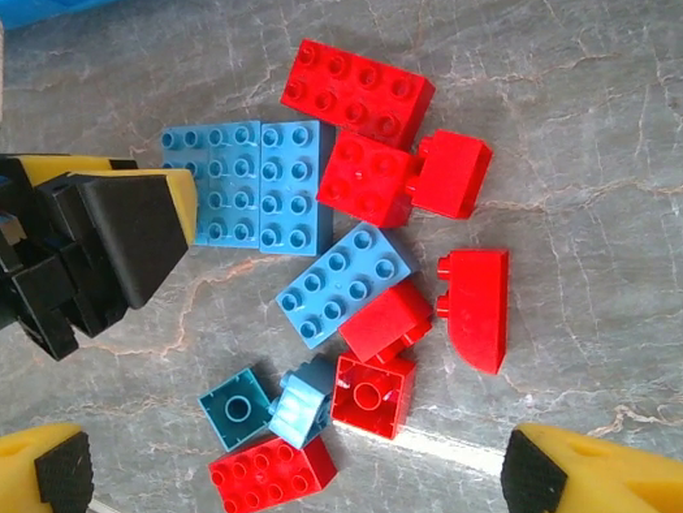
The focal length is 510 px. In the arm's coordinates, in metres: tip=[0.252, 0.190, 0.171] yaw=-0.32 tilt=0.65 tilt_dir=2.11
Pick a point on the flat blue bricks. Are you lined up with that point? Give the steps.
Flat blue bricks: pixel (250, 181)
Spot straight below the gripper: (451, 330)
Gap right in the picture: about -0.102 m
Gap up in the picture: about 0.064 m
Picture right, in the arm's axes = (cos(yaw), sin(yaw)) = (cos(-0.32), sin(-0.32)) = (0.949, -0.315)
Picture up, in the arm's axes = (-sin(yaw), cos(yaw)) = (0.315, 0.949)
Move = gap right * picture right + gap up * picture up = -0.102 * (0.949, -0.315) + 0.064 * (0.315, 0.949) = (-0.077, 0.093) m
Target = tip + move = (0.252, 0.190) + (-0.077, 0.093) = (0.175, 0.283) m
Distance to move = sqrt((-0.077)^2 + 0.093^2) = 0.121 m
Lined up (within 0.02 m)? 0.121 >= 0.02, so no
